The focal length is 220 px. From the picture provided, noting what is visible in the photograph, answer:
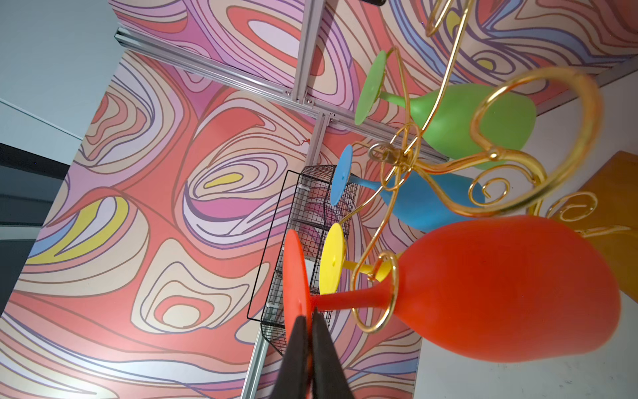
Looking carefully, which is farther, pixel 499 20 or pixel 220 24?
pixel 220 24

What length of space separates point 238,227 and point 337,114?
400 millimetres

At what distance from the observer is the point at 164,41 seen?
58.8 cm

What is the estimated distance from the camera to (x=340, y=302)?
0.115 metres

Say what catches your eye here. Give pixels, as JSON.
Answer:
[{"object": "red wine glass", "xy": [500, 290]}]

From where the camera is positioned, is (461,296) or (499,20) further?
(499,20)

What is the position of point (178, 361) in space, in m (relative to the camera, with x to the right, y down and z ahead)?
(-0.296, 0.354, 0.520)

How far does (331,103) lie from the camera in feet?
2.074

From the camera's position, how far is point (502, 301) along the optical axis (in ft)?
0.350

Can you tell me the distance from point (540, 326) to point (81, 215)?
2.555 feet

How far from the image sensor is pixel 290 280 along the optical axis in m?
0.122

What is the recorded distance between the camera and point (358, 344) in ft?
1.903

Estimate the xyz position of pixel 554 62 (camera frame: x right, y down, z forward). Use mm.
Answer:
(404, -207, 362)

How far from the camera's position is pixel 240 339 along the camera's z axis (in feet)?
1.787

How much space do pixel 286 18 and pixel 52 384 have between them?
2.857 ft

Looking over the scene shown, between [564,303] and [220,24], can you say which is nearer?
[564,303]

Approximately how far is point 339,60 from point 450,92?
12.56 inches

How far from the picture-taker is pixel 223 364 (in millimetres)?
532
